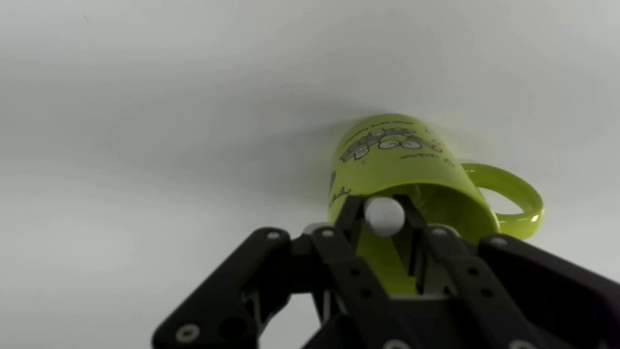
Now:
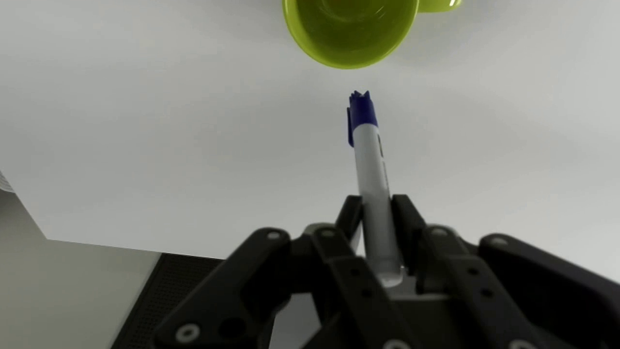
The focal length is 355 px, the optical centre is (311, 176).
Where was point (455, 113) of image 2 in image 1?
hidden
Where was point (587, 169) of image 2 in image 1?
out of view
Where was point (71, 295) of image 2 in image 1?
out of view
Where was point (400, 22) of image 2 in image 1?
hidden
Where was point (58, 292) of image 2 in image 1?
out of view
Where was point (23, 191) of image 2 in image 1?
out of view
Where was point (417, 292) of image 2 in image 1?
on the gripper
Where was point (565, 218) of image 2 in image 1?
out of view
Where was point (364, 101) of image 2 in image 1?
moved
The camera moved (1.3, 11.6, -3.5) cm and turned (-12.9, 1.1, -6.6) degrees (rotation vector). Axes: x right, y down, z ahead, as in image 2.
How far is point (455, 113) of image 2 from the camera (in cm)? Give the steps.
In image 1: hidden, so can't triangulate
Estimated depth ~ 37.0 cm
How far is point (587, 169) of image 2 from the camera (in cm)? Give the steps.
In image 1: out of view, so can't triangulate
Estimated depth ~ 39.8 cm
